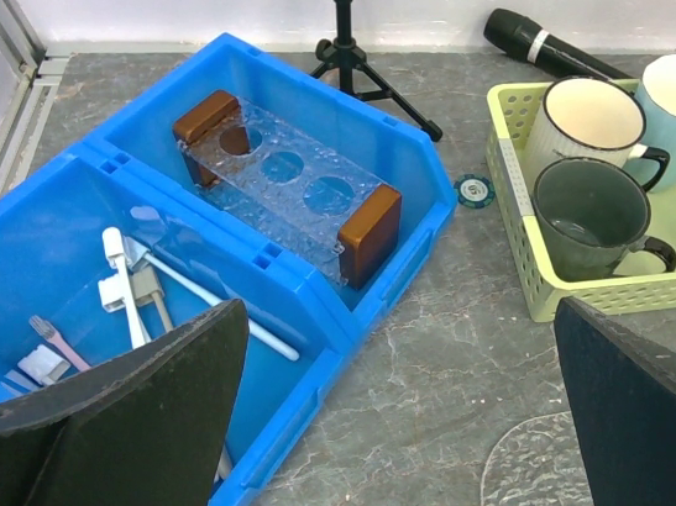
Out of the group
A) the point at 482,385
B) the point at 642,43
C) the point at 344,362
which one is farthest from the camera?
the point at 642,43

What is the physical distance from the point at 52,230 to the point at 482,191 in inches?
14.05

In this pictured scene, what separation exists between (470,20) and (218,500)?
1.824 ft

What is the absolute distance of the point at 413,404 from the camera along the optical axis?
15.92 inches

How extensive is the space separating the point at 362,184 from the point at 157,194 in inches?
5.90

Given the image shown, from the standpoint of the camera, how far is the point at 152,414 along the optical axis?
97 mm

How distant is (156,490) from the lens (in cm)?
9.9

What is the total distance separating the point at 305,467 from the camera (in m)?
0.386

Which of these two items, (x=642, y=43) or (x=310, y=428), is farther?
(x=642, y=43)

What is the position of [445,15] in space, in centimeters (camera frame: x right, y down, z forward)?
(12.6, -27.8, 60.6)

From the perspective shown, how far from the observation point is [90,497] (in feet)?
0.260

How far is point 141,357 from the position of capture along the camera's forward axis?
0.105 meters

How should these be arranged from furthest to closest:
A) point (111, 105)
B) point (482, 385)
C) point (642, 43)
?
point (642, 43), point (111, 105), point (482, 385)

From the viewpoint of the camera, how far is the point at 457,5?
59.6 centimetres

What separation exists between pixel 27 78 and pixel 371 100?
0.392 meters

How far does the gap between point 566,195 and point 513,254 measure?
0.225 ft

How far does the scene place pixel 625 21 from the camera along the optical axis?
1.982ft

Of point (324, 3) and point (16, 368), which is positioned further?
point (324, 3)

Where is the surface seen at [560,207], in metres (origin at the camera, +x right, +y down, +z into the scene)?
(0.192, -0.039, 0.440)

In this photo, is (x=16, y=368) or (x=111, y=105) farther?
(x=111, y=105)

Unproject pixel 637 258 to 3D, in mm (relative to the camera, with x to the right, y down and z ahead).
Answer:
(273, 5, 456)

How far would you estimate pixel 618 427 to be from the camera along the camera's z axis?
99mm

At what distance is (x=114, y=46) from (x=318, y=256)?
1.326 ft
